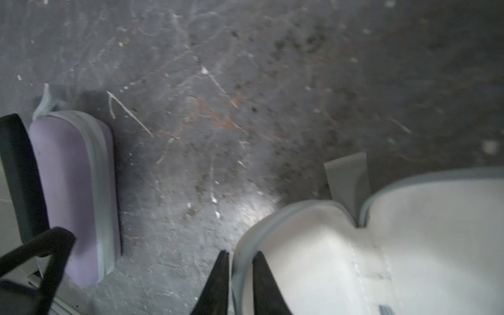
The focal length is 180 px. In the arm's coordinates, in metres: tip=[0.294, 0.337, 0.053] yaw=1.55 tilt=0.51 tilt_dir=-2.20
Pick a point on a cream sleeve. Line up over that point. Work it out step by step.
Cream sleeve: at (422, 231)
Where the gripper would land: (267, 221)
Gap right in the image ≈ 0.086 m
Gap up in the image ≈ 0.014 m, after correcting for the viewing angle (in raw pixels, the point is below the landing spot)
Image right, in the arm's axes = (cos(yaw), sin(yaw)) = (cos(1.55), sin(1.55)) = (0.021, 1.000)
Image up, in the arm's axes = (-sin(yaw), cos(yaw)) = (-1.000, 0.021)
Move = gap right · image right + gap up · image up = 0.086 · (0.021, 1.000) + 0.014 · (-1.000, 0.021) = (-0.012, 0.086) m
Goal = tip + move = (0.294, 0.337) + (-0.012, 0.086) = (0.282, 0.423) m
Distance to move = √((-0.012)² + 0.086²) = 0.087 m
Lined up before moving (within 0.02 m)? 0.087 ≥ 0.02, so no
